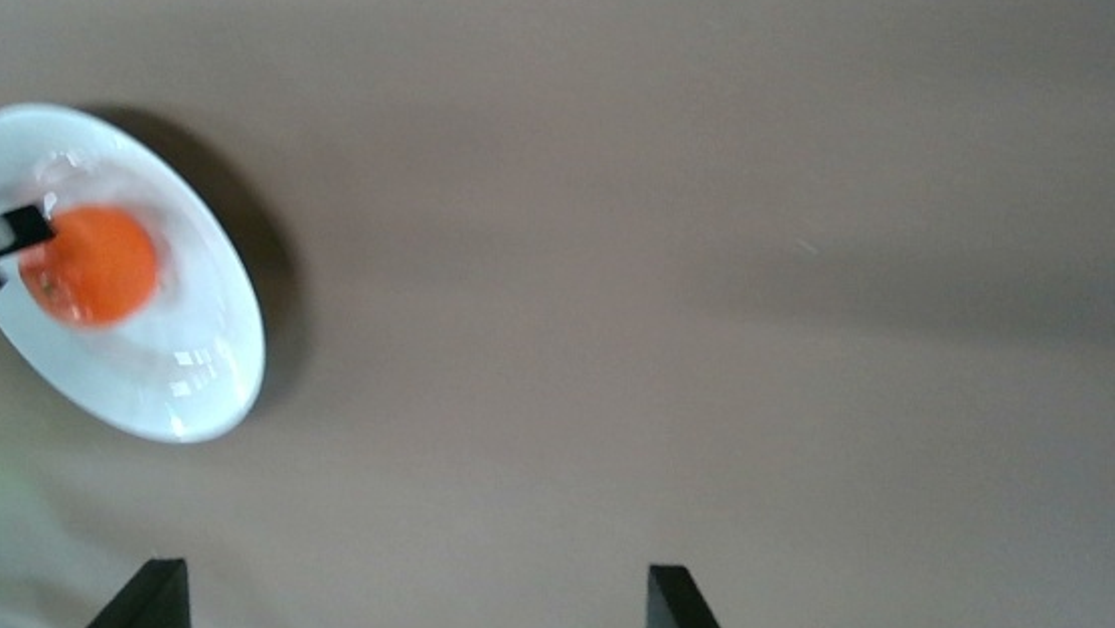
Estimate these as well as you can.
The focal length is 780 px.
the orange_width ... 7cm
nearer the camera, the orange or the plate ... the orange
